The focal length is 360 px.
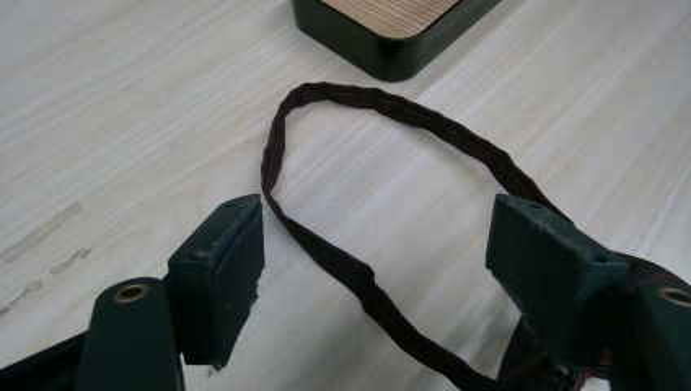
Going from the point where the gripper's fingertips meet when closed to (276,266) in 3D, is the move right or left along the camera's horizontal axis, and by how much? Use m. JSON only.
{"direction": "left", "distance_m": 0.041}

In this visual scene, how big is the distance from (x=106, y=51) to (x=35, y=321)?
0.549ft

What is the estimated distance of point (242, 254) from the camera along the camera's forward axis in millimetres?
83

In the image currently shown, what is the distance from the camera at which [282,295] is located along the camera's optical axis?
15.3 cm

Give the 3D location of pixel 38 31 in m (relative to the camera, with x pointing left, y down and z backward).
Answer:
(0.209, -0.111, -0.239)

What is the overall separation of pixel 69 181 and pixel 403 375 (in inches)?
7.47

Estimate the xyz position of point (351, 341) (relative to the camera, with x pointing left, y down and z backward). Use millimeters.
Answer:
(-2, 59, -144)

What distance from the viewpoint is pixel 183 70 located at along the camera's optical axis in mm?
216

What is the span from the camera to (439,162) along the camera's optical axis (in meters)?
0.181

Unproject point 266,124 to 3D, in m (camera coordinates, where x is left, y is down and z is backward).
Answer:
(0.044, -0.039, -0.195)

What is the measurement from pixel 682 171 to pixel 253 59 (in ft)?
0.785

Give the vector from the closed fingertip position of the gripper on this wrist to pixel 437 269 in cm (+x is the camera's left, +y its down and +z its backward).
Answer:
(-3.1, 2.5, -4.3)

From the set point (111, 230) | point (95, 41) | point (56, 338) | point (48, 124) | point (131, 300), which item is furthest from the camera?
point (95, 41)

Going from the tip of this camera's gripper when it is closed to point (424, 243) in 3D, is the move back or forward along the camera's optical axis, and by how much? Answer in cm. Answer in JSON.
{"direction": "forward", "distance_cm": 4.8}

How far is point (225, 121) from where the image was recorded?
0.648ft

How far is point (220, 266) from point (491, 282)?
0.401 ft

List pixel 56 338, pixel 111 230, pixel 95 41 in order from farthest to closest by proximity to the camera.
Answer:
pixel 95 41 → pixel 111 230 → pixel 56 338

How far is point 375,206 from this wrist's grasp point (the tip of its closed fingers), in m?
0.058

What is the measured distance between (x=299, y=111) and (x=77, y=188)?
0.400 feet

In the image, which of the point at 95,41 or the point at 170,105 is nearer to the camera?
the point at 170,105

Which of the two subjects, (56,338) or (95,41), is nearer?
(56,338)

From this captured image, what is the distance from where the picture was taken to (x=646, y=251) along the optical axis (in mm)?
157

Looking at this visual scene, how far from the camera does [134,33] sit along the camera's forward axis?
0.234 metres

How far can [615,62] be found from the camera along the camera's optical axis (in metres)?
0.208

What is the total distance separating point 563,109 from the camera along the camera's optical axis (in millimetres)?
193

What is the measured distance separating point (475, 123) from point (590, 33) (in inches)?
4.27
